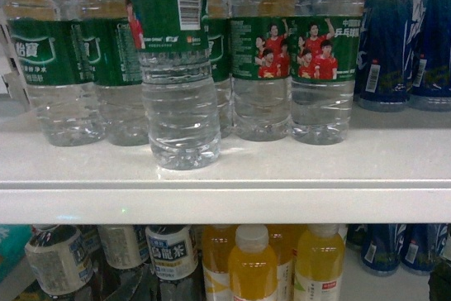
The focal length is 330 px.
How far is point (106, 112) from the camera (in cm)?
32.4
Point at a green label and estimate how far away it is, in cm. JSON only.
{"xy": [323, 41], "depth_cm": 28.8}
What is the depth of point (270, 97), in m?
0.327
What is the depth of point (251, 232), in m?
0.394
